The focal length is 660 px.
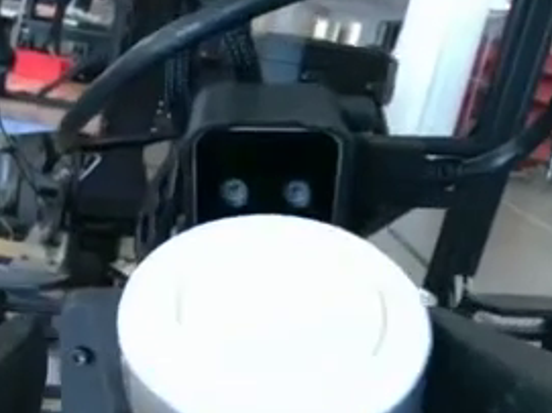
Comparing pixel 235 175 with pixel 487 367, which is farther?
pixel 235 175

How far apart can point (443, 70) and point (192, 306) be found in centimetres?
385.6

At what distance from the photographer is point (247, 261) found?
0.098 m

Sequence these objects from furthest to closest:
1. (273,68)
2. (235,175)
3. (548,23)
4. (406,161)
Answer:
(548,23)
(273,68)
(406,161)
(235,175)

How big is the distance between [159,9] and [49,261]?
0.327 meters

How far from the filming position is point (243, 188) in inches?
7.79

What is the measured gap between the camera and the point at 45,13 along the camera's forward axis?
8.186 ft

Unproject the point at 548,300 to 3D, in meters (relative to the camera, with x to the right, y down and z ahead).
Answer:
(0.073, 0.026, 0.193)

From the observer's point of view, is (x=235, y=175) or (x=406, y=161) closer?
(x=235, y=175)

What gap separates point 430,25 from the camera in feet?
12.338

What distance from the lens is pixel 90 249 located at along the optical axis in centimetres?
64.9

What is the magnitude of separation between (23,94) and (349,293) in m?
2.043

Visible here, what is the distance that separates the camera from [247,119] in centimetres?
19.3

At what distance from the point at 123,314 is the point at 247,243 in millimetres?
22

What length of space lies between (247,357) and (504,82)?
59.9 centimetres

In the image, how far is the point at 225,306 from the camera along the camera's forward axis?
9.3 cm

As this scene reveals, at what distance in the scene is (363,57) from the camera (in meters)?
0.262

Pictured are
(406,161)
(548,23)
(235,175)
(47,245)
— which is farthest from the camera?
(47,245)

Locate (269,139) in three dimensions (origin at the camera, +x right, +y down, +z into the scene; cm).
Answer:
(-0.3, -1.9, 19.2)

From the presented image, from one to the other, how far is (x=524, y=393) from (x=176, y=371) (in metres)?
0.042

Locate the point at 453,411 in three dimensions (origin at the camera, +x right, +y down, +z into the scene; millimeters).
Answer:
(24, 29, 97)

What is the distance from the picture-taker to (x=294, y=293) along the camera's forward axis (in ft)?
0.312

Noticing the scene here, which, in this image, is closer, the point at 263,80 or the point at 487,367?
the point at 487,367
